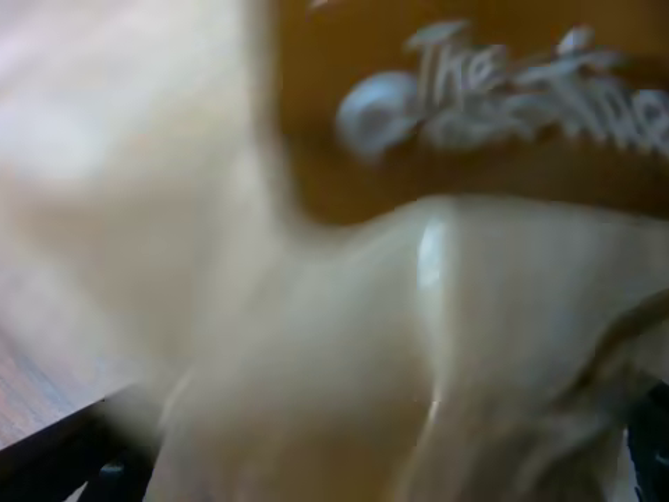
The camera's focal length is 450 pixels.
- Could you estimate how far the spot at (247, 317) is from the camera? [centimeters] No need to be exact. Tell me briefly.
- The spot at (247, 317) is at a depth of 12 centimeters.
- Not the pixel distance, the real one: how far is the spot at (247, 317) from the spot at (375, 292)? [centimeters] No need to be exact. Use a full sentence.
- The segment joining the spot at (247, 317) and the spot at (375, 292) has a length of 4 centimeters.
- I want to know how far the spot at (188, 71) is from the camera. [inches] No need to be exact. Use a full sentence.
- The camera sees the spot at (188, 71) at a depth of 4 inches.
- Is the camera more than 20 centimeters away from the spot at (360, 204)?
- no
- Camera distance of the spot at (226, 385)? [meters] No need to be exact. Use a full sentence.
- Relative to the camera, the spot at (226, 385) sits at a depth of 0.13 meters.
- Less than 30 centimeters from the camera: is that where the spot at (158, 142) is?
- yes
